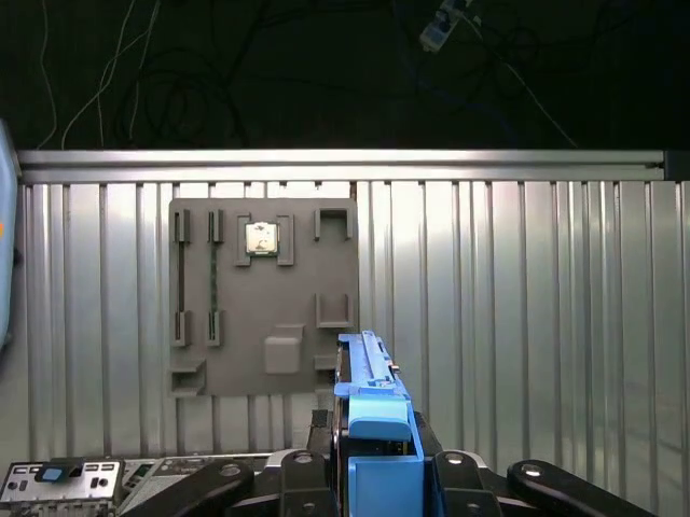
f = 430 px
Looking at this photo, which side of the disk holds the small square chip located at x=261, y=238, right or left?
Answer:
Left
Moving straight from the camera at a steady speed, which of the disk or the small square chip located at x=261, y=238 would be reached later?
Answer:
The small square chip
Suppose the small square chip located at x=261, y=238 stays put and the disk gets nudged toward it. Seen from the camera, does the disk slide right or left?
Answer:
Left
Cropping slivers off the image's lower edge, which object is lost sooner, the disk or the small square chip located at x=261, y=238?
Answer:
The disk
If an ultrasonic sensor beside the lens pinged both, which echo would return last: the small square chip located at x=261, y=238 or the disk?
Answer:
The small square chip
